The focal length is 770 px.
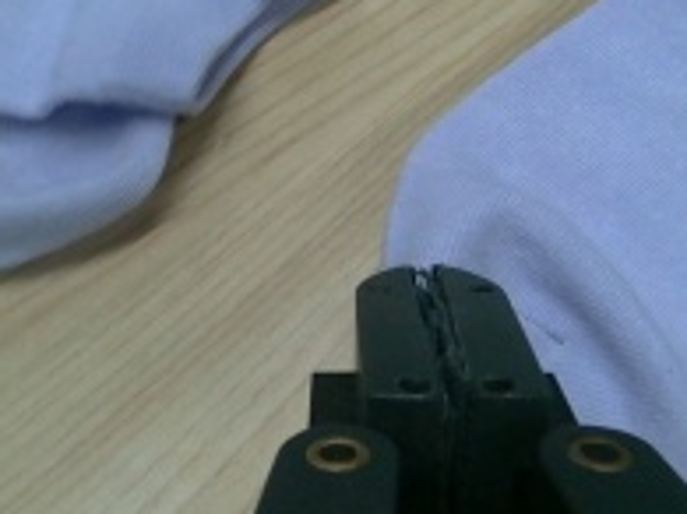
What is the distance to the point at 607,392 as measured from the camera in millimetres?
98

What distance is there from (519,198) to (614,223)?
1.5cm

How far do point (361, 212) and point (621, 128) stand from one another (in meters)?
0.052

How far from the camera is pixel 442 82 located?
167 millimetres

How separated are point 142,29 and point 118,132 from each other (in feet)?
0.073

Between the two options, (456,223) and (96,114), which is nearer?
(456,223)

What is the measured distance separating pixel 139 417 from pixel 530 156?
81mm

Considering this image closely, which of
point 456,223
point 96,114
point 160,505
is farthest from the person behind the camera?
point 96,114

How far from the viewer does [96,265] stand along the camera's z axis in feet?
0.488

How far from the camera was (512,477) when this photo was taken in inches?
2.87

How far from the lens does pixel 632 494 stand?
0.063m

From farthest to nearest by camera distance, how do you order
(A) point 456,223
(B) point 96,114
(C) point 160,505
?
(B) point 96,114 → (C) point 160,505 → (A) point 456,223

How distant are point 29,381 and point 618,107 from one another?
114 millimetres

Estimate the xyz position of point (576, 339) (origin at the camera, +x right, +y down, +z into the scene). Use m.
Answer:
(0.031, 0.011, 0.100)

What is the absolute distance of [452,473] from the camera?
77 millimetres

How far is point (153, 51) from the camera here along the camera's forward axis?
15.1cm

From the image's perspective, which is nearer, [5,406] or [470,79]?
[5,406]

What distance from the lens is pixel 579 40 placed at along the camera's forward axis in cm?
13.8

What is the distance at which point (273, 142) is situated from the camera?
0.526ft

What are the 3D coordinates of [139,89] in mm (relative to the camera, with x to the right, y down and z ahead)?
(-38, -31, 146)

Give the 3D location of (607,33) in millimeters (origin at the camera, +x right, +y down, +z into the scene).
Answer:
(47, -40, 138)
